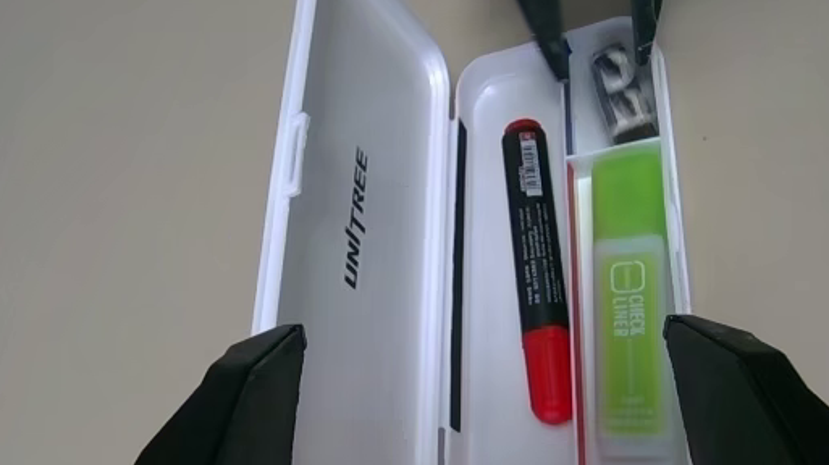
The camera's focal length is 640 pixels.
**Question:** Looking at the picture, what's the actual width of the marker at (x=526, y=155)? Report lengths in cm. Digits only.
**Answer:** 1.7

